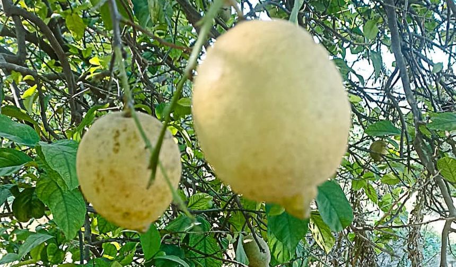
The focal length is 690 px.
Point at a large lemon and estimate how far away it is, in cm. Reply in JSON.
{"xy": [271, 112], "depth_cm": 31.8}
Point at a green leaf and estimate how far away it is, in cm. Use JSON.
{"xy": [62, 203], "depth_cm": 60.8}
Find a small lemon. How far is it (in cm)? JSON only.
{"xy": [126, 170], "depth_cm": 38.6}
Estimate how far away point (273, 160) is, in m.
0.32
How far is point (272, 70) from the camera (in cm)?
32.6
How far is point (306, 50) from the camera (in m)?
0.34
